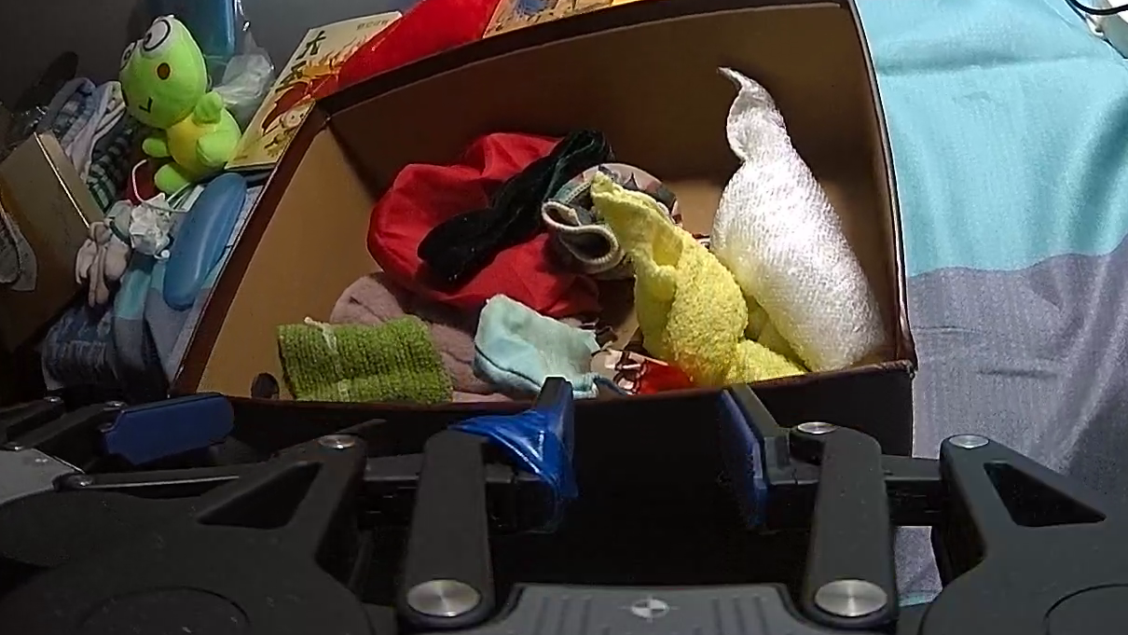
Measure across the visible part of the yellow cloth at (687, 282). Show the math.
True size ≈ 4.2 cm
Opposite edges: (638, 320), (717, 260)
Apparent size = √((717 − 638)² + (320 − 260)²) = 99 px
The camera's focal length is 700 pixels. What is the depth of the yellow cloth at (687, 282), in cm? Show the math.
Distance from the camera = focal length × true size / apparent size = 700 × 4.2 / 99 = 29.7 cm
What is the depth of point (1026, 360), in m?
0.27
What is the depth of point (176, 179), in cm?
64.1
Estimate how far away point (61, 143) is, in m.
0.67
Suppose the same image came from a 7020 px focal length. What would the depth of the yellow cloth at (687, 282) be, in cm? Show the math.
Distance from the camera = focal length × true size / apparent size = 7020 × 4.2 / 99 = 297.8 cm
